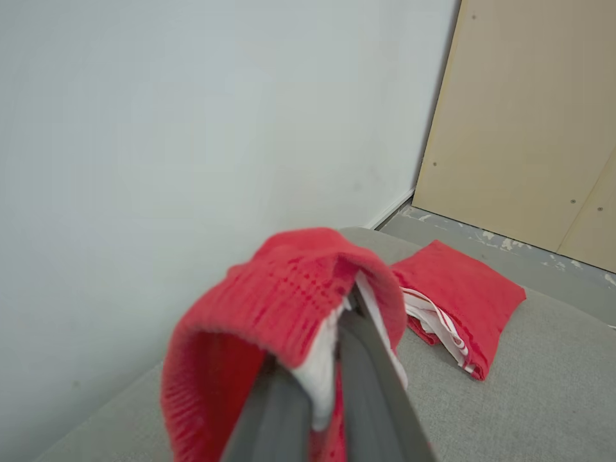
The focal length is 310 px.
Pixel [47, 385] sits 38 cm from the camera.
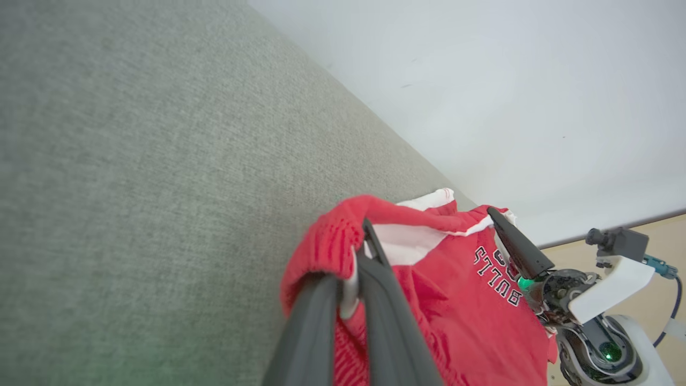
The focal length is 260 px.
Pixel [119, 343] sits 7 cm from the camera.
